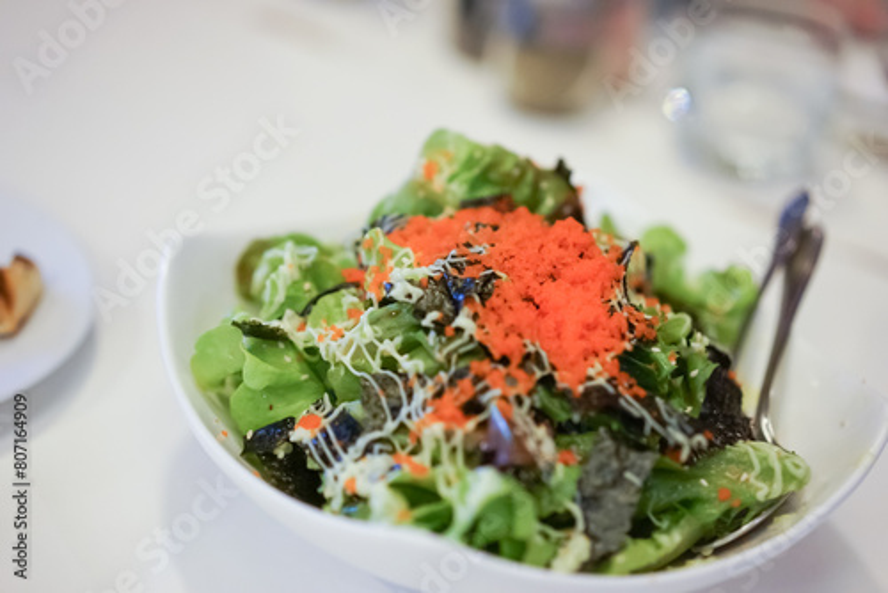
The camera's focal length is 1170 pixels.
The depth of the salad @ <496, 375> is 12.7 inches.
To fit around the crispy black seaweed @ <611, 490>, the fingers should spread 0.7 inches.
